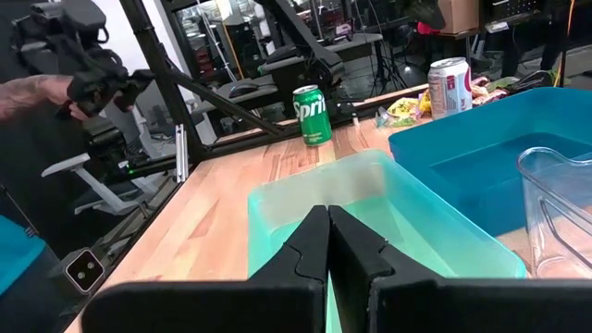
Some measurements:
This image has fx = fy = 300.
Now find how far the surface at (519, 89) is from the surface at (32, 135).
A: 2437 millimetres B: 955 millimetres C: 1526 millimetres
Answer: A: 2437 millimetres
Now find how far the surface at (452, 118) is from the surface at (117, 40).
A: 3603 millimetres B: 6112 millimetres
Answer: A: 3603 millimetres
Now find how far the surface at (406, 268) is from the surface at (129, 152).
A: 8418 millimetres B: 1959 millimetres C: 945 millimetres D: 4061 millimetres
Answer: C: 945 millimetres
